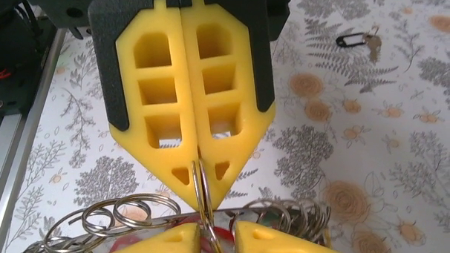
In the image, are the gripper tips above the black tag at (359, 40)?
No.

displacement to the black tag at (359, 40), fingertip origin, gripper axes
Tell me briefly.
199 millimeters right, 11 millimeters up and 333 millimeters forward in the hand's frame.

